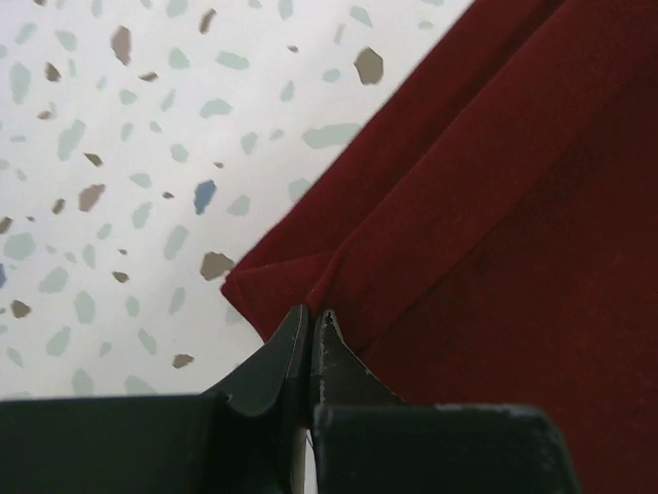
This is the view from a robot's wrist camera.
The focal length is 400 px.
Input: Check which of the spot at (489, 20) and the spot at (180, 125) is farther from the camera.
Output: the spot at (180, 125)
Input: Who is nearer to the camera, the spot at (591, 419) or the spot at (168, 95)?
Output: the spot at (591, 419)
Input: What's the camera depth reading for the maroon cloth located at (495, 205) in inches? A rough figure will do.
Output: 7 inches
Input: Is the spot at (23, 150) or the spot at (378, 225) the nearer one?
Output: the spot at (378, 225)
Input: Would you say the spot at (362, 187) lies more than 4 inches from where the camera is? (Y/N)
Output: Y
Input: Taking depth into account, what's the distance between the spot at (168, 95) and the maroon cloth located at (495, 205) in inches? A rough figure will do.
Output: 7 inches
